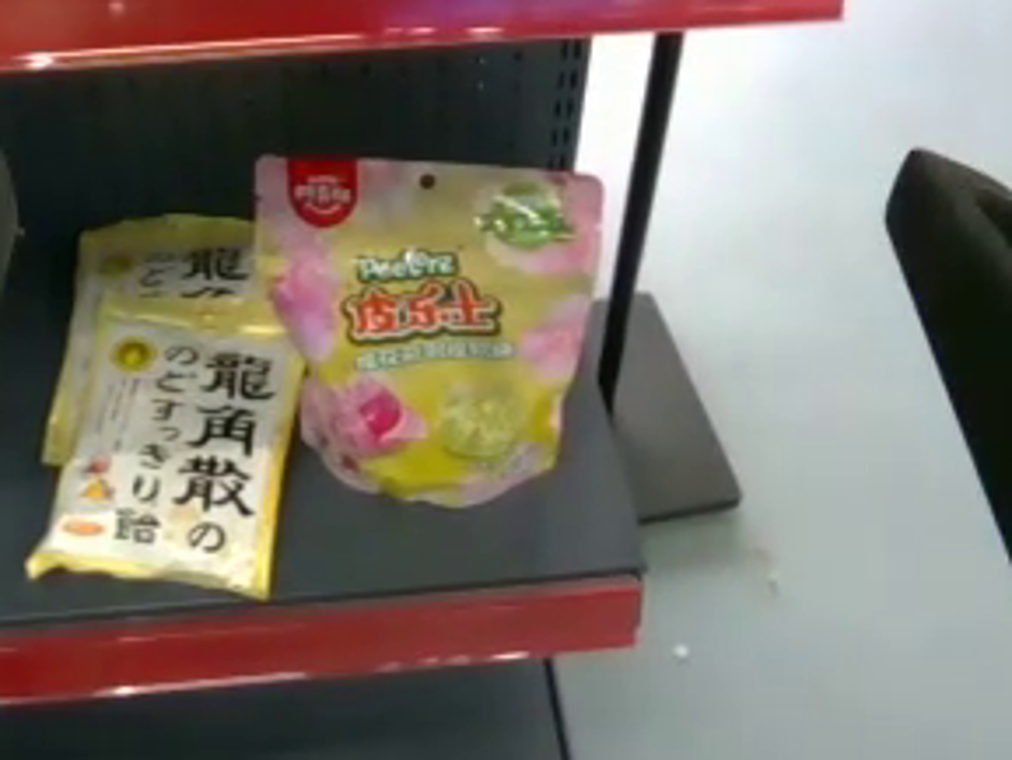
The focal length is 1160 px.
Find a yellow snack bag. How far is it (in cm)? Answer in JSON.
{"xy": [425, 260], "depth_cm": 58.2}
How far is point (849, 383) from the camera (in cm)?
137.7
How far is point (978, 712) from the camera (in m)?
1.117
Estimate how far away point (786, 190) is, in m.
1.598
